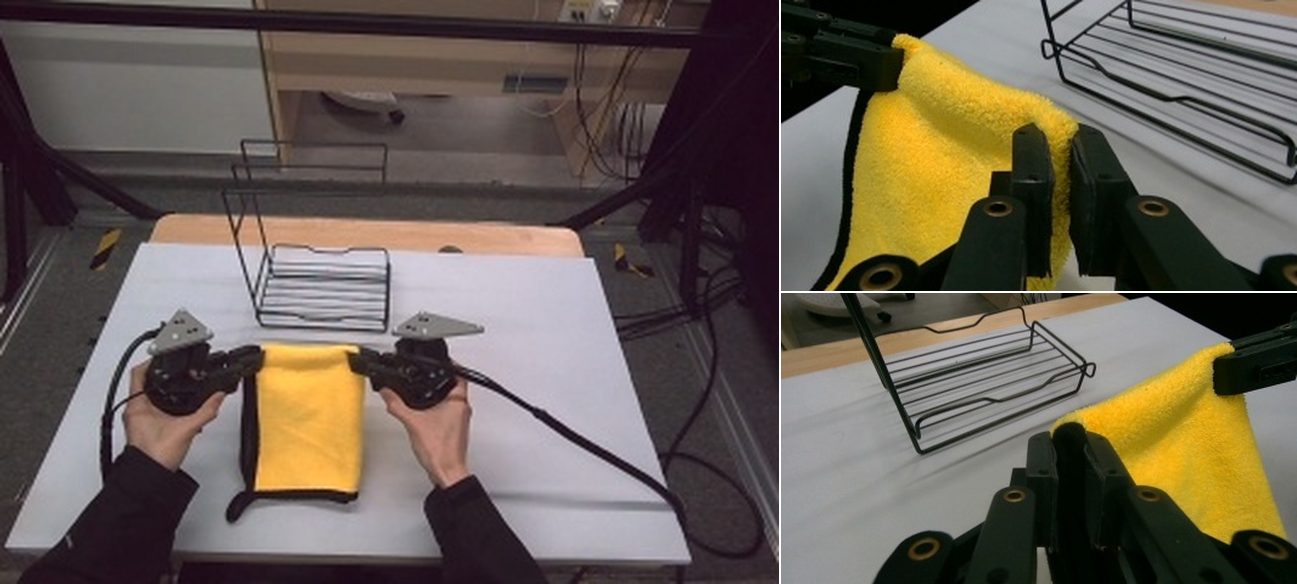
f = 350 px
the cloth located at [940, 145] distance from viewpoint - 156 millimeters.
distance the cloth located at [940, 145] to the rack located at [1208, 73] - 242 millimeters.
estimated depth of the spot at pixel [1213, 133] - 256 millimeters.
the rack located at [1208, 73] distance from viewpoint - 298 millimeters.
